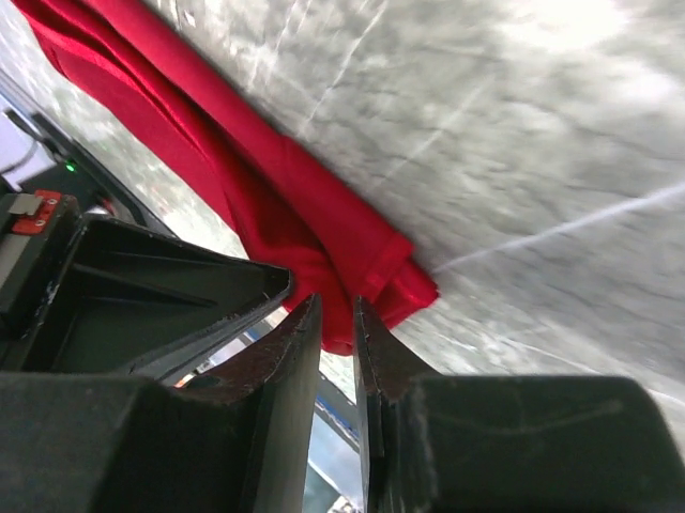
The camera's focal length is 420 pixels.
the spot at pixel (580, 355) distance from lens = 5.4 in
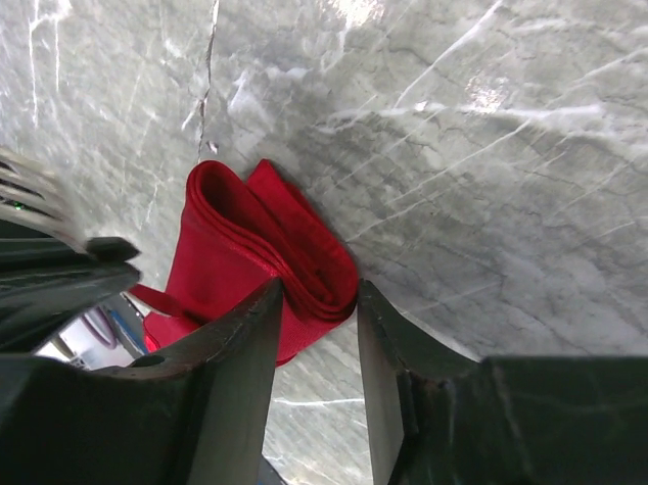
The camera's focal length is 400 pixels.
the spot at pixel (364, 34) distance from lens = 4.3 in
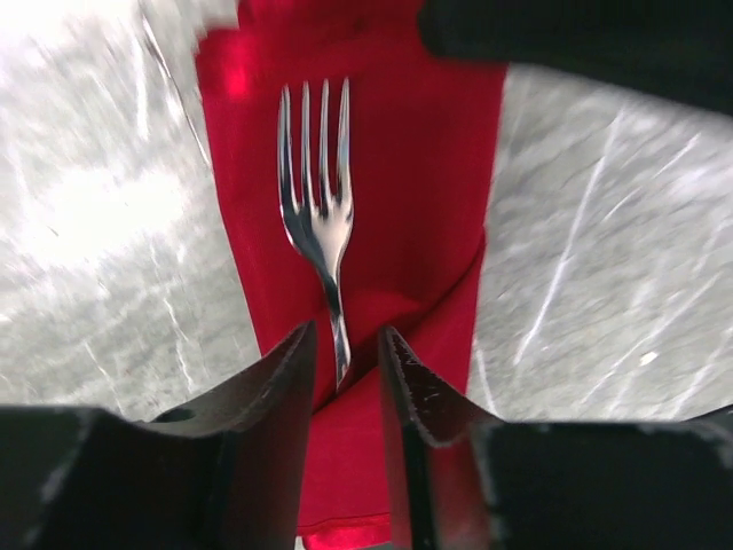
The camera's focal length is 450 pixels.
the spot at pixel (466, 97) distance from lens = 5.4 in
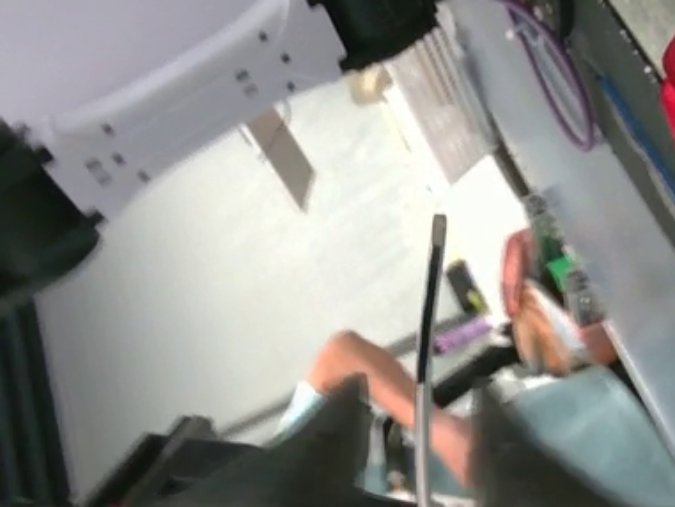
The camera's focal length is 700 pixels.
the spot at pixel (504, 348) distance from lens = 44.2 in
